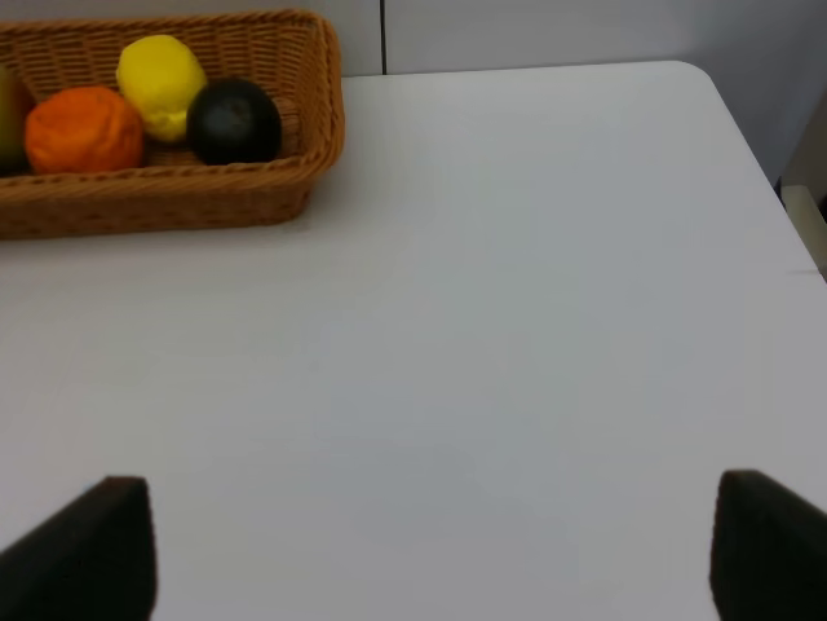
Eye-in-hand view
Q: Measure the width of the lemon at pixel 162,76 from the image. [cm] Just the number.
A: 5.3
Q: Next, the distance between the tan basket at pixel 286,51 and the lemon at pixel 162,76. [cm] Just the number.
A: 10.9
